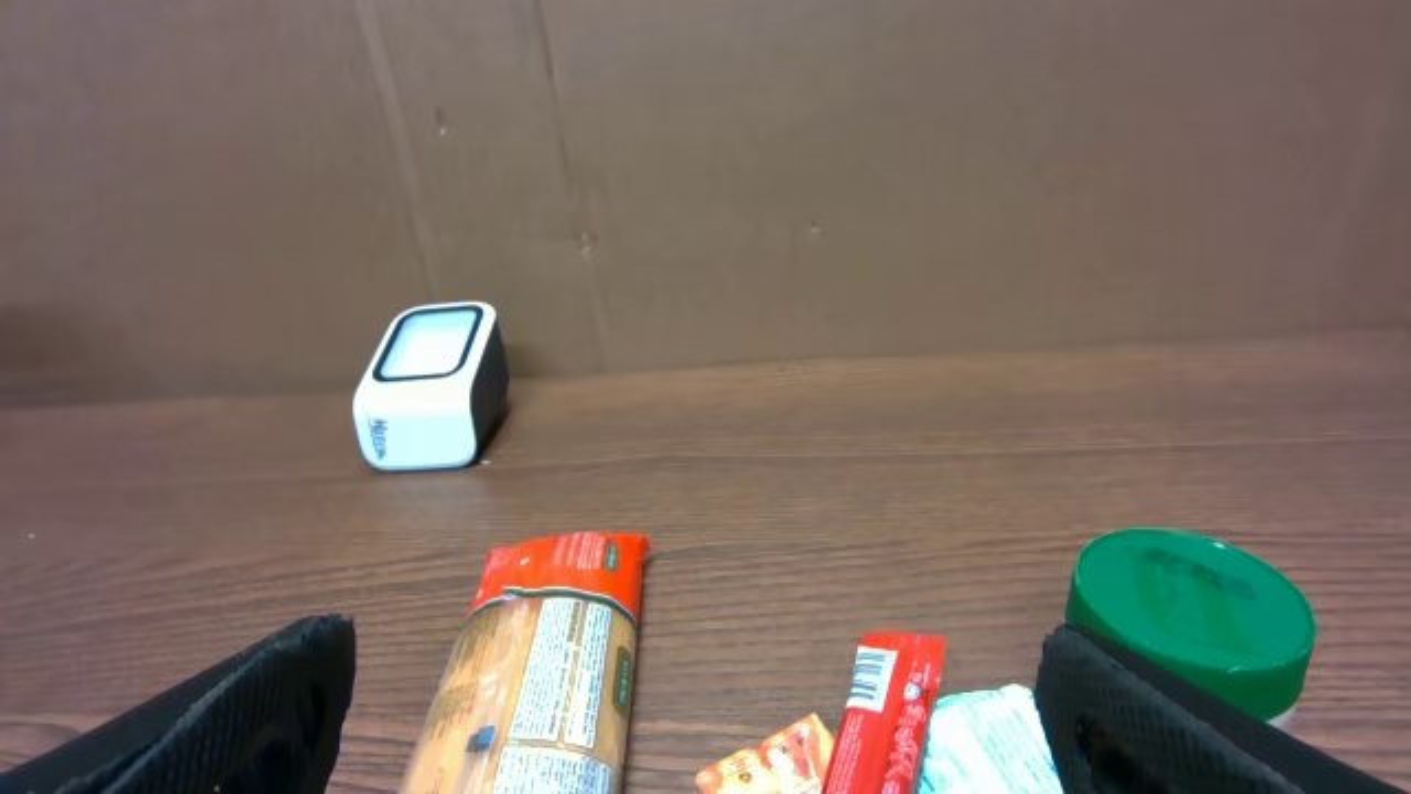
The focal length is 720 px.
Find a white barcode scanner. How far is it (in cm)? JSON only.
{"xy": [428, 400], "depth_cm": 50.5}
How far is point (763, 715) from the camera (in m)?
0.303
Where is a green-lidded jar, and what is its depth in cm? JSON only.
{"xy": [1173, 592], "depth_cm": 22.9}
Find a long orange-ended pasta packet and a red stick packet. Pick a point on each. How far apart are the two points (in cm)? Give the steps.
Long orange-ended pasta packet: at (532, 706), depth ≈ 27.6 cm
Red stick packet: at (898, 662), depth ≈ 27.4 cm
Gap across the image ≈ 14.2 cm
Depth gap = 27.6 − 27.4 = 0.2 cm
Distance = √(gap across the image² + depth gap²) = √(14.2² + 0.2²) = 14.2 cm
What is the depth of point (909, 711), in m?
0.255
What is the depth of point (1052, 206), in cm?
55.8
